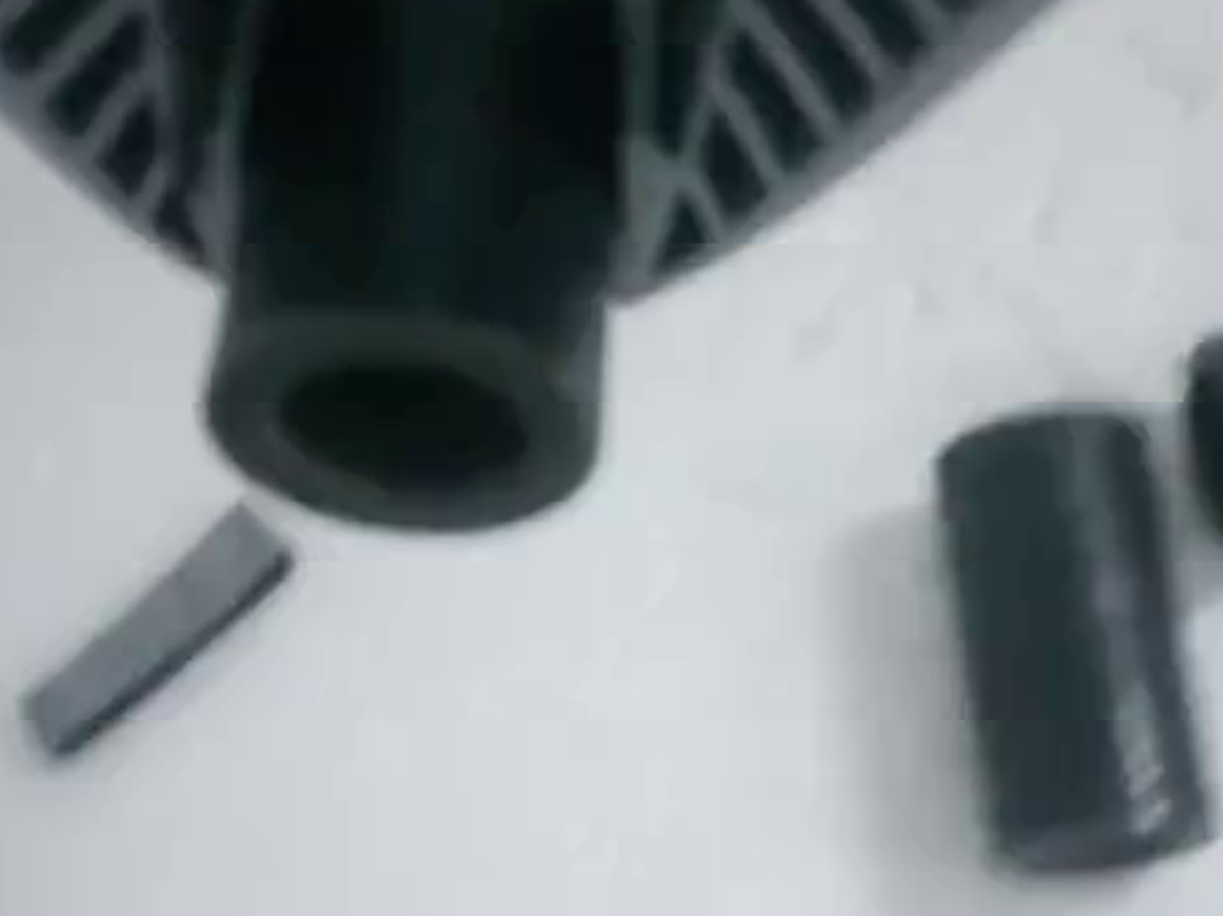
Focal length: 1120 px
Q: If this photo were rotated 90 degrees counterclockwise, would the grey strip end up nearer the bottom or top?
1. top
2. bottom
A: 2. bottom
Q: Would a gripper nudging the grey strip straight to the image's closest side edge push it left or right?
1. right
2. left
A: 2. left
